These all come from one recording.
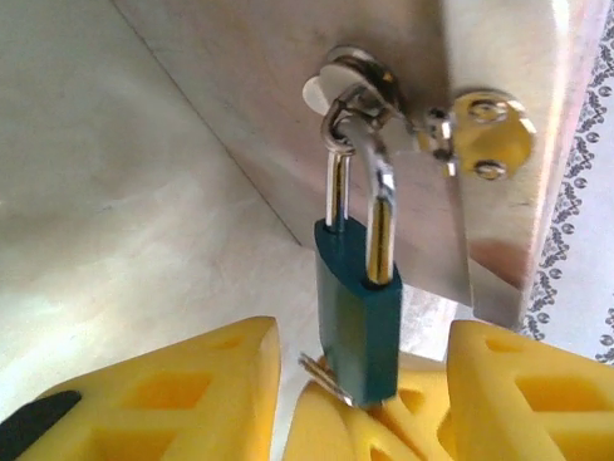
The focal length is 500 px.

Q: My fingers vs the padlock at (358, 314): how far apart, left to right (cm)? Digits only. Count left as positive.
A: 0.1
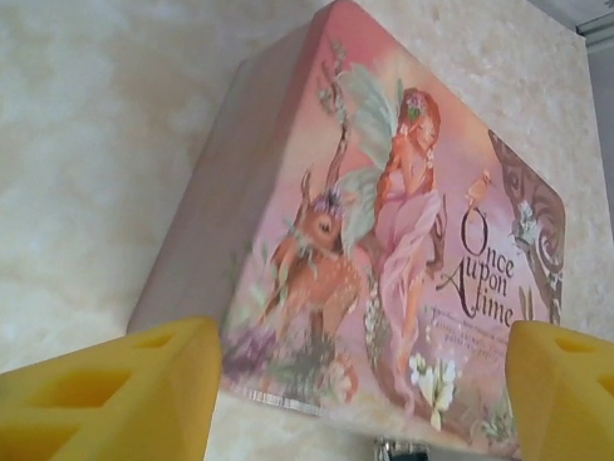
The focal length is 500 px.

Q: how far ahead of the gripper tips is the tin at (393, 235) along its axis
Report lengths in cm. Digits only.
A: 12.3
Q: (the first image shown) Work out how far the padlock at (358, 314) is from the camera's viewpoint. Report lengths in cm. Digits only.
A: 8.2
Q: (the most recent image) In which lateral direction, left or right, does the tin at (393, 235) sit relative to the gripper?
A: right
